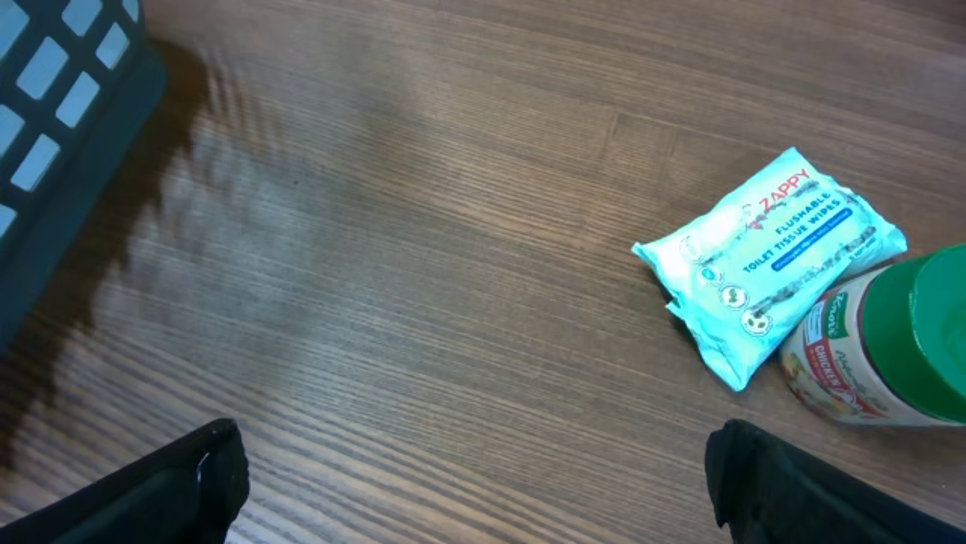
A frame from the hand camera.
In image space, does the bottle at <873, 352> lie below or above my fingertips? Above.
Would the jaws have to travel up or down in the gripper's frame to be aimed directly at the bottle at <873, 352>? Down.
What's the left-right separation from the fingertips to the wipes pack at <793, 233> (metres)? 0.155 m right.
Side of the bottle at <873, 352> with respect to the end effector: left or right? Right.
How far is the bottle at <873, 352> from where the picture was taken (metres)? Approx. 0.190 m.
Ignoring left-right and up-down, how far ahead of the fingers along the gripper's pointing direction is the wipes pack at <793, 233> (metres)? Approx. 0.156 m.
